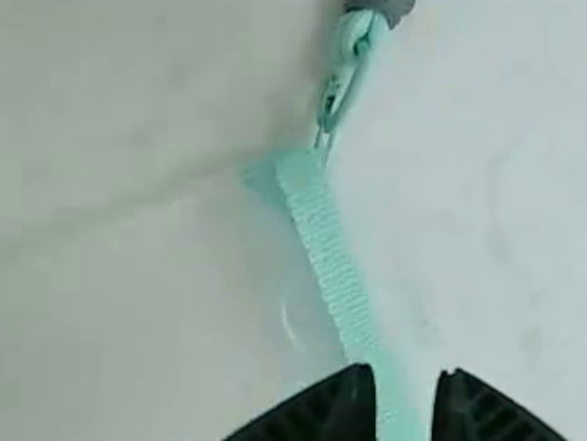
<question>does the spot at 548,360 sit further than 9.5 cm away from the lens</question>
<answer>Yes.</answer>
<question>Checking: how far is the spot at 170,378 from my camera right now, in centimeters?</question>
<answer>Approx. 21.5 cm.</answer>
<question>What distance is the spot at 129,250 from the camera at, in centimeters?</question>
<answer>Approx. 21.5 cm.</answer>
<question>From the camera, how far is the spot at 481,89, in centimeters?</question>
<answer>Approx. 21.6 cm.</answer>
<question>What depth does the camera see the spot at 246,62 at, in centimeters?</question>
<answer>Approx. 21.6 cm.</answer>
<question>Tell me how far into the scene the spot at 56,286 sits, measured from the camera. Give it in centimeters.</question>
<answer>Approx. 21.4 cm.</answer>
